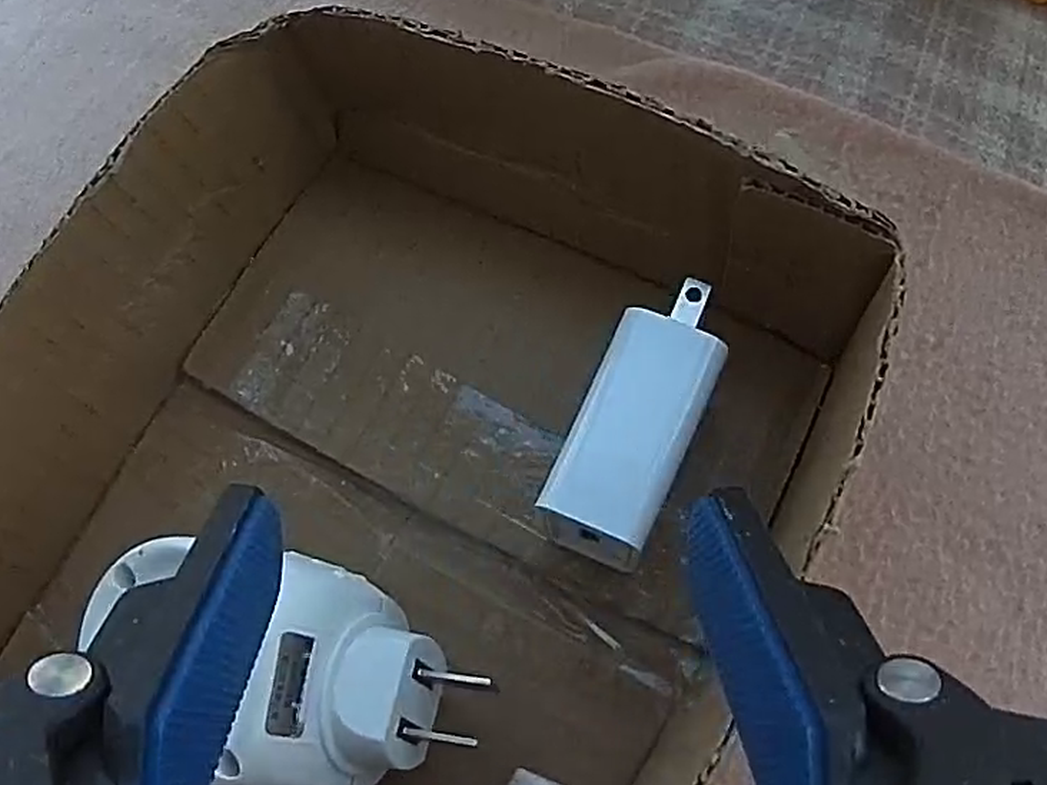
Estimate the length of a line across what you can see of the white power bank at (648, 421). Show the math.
Physical size ≈ 2.3 cm
Edges: (585, 392), (691, 441)
Size in pixels = √((691 − 585)² + (441 − 392)²) = 117 px
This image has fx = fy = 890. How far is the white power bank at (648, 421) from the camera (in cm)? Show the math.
Distance from the camera = focal length × physical size ÷ size in pixels = 890 × 2.3 ÷ 117 = 17.5 cm
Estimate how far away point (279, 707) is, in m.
0.144
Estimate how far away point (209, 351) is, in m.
0.235
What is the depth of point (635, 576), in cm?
19.2
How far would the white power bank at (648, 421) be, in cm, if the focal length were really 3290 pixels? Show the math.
Distance from the camera = focal length × physical size ÷ size in pixels = 3290 × 2.3 ÷ 117 = 64.7 cm
